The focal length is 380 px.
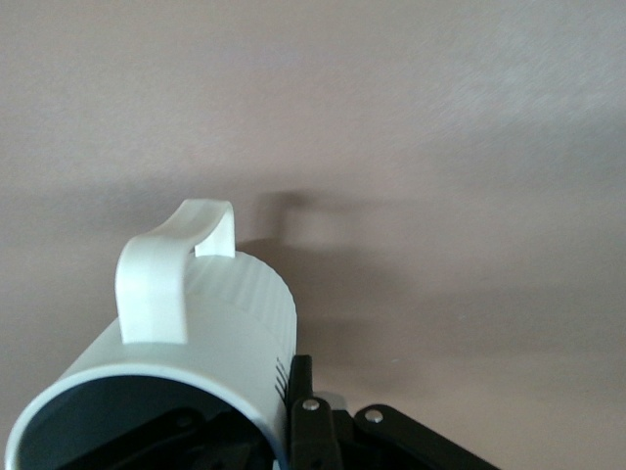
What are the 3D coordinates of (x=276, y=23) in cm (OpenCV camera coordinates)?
(-1.9, -10.5, 18.6)

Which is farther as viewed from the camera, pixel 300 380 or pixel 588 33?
pixel 588 33

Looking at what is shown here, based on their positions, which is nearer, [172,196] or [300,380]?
[300,380]

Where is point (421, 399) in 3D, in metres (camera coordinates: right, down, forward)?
(0.065, 0.100, 0.231)

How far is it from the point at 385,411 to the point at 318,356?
0.12 m

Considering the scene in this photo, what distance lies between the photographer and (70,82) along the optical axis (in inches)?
8.02

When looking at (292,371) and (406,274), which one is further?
(406,274)

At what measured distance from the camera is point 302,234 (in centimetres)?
21.4

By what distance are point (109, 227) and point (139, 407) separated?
0.11 m

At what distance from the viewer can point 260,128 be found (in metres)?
0.20

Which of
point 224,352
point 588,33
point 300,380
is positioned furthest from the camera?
point 588,33

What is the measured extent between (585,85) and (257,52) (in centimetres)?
16.0

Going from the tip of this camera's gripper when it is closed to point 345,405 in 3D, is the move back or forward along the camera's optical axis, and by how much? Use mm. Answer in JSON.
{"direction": "forward", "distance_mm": 67}

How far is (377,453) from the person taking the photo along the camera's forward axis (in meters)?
0.10

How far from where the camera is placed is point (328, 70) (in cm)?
19.2

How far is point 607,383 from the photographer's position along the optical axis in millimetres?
214

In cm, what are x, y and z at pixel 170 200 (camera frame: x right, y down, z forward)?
(-8.2, -2.0, 21.3)

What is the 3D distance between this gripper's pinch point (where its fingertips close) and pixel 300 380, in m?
0.03

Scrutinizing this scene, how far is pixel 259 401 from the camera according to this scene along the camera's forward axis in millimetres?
107

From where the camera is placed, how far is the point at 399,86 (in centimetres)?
19.0

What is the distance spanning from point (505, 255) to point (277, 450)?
0.16m

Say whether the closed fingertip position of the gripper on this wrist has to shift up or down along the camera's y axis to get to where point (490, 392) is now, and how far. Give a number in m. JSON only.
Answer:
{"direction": "down", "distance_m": 0.033}

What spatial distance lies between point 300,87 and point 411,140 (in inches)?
2.49

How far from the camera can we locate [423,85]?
18.9 cm

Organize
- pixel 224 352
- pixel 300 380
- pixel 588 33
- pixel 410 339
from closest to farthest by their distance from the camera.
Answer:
1. pixel 224 352
2. pixel 300 380
3. pixel 588 33
4. pixel 410 339

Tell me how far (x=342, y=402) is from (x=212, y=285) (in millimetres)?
131

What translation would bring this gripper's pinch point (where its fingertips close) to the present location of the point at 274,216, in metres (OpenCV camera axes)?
(-0.012, -0.071, 0.047)
